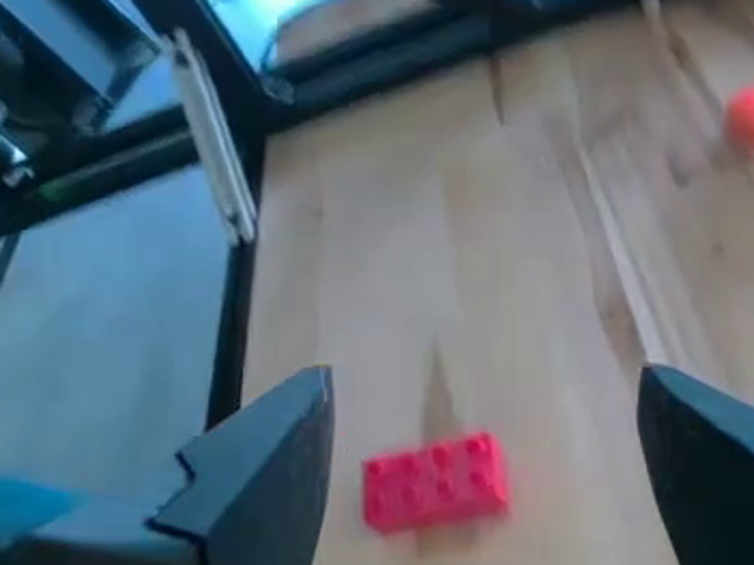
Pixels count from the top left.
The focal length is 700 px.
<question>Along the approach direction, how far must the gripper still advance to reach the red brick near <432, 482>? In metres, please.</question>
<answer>Close to 0.161 metres.</answer>
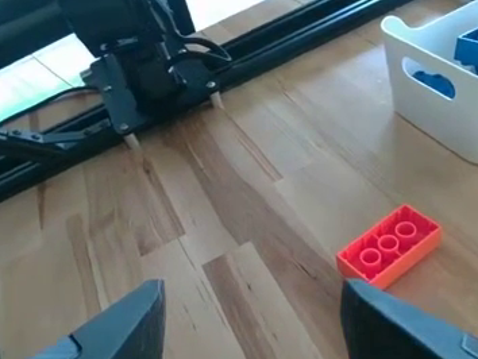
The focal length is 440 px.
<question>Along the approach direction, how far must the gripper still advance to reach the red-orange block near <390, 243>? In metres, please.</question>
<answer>Close to 0.177 metres.</answer>
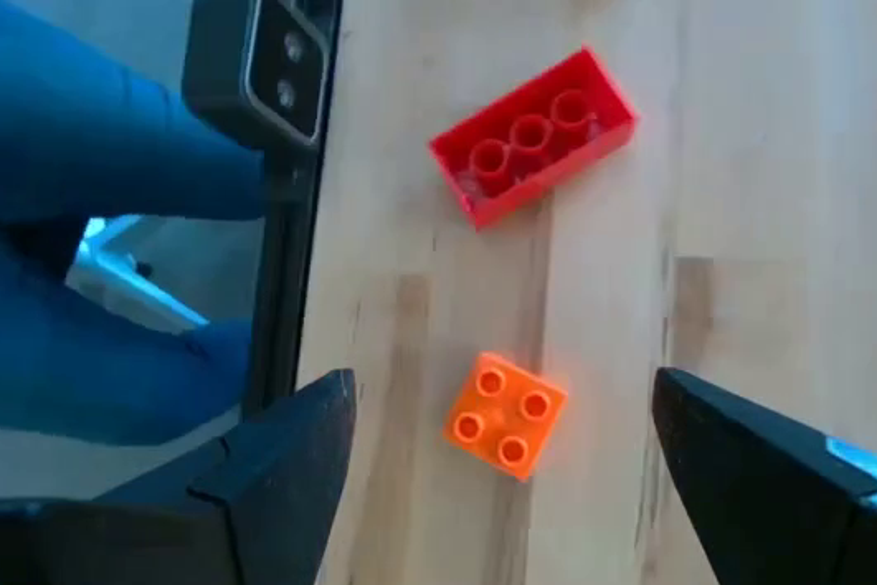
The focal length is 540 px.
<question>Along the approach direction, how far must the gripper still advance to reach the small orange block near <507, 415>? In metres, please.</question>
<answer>Close to 0.054 metres.</answer>
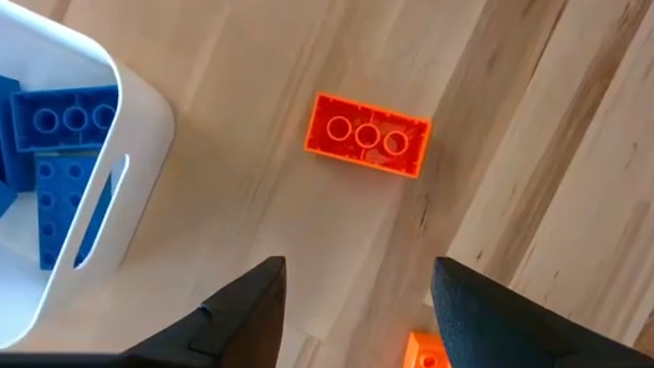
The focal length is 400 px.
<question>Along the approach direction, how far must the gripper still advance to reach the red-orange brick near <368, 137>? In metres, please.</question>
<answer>Close to 0.127 metres.</answer>
